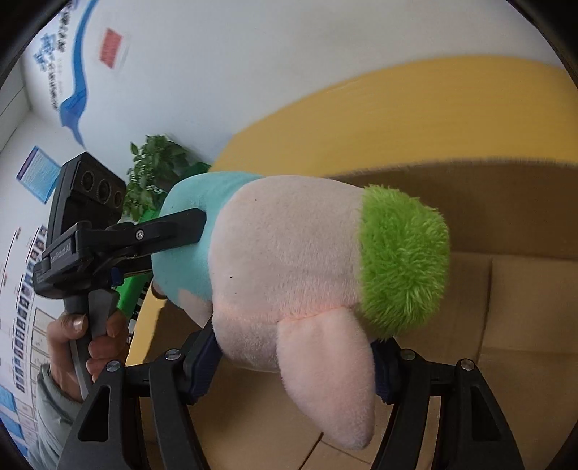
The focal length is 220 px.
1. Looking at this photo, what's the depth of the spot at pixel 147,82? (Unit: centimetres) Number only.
54.4
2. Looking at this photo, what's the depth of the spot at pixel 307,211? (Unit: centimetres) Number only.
8.8
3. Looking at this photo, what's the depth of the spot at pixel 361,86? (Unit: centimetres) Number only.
34.5
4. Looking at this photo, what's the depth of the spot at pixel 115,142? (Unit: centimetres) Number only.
95.1
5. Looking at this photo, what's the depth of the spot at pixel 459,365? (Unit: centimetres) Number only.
6.2
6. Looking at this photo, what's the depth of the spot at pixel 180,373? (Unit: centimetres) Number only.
7.0
